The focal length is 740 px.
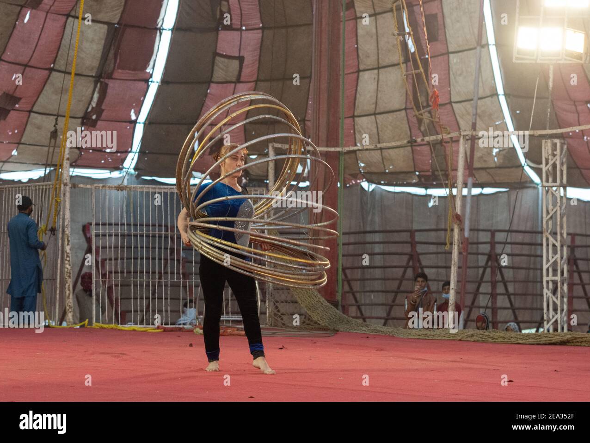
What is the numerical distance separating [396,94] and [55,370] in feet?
32.5

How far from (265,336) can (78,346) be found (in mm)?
2090

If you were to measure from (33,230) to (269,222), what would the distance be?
4889mm

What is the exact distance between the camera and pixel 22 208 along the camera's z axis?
26.0 ft

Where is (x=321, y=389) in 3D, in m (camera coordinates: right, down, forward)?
(0.12, 0.76, 3.35)

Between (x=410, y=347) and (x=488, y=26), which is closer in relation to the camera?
(x=410, y=347)

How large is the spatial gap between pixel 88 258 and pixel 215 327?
724 cm

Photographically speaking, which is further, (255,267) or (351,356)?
(351,356)

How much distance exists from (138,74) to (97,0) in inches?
55.6

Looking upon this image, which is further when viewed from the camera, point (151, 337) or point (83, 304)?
point (83, 304)

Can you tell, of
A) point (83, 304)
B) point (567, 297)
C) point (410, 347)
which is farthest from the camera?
point (83, 304)

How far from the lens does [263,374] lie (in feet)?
12.9

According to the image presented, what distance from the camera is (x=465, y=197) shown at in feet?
40.2

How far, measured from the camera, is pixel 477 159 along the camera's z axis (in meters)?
12.4

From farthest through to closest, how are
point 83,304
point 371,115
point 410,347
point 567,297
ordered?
point 371,115 > point 83,304 > point 567,297 > point 410,347

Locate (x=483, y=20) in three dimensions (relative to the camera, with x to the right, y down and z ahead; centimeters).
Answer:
(307, -327, 1206)

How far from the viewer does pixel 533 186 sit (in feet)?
38.6

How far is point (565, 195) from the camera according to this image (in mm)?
8188

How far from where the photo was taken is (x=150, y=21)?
13053mm

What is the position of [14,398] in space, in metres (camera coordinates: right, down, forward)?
(-1.07, 0.68, 2.83)

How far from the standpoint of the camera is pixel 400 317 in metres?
11.5

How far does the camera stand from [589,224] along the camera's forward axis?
1192cm

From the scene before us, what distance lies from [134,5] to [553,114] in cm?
734
